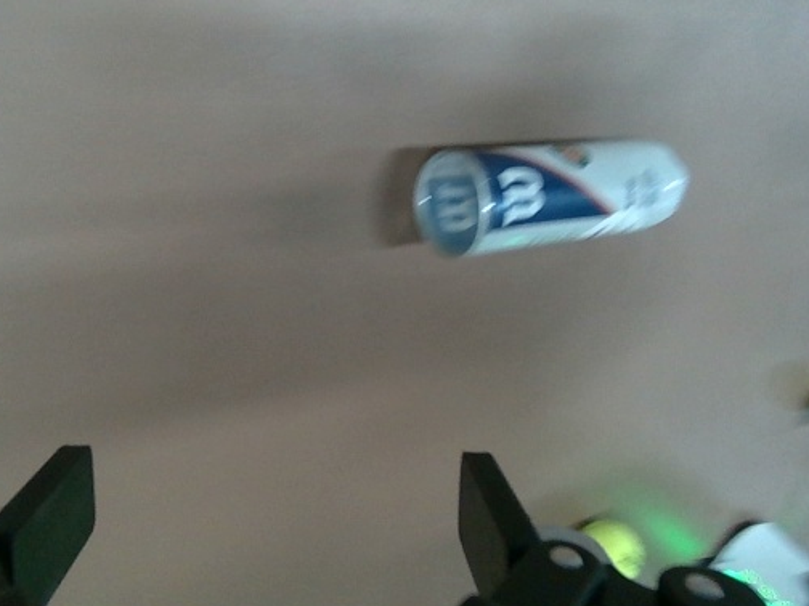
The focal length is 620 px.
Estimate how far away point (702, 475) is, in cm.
81.0
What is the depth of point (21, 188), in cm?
34.2
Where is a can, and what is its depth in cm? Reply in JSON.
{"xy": [501, 196], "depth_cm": 42.0}
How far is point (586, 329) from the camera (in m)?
0.61
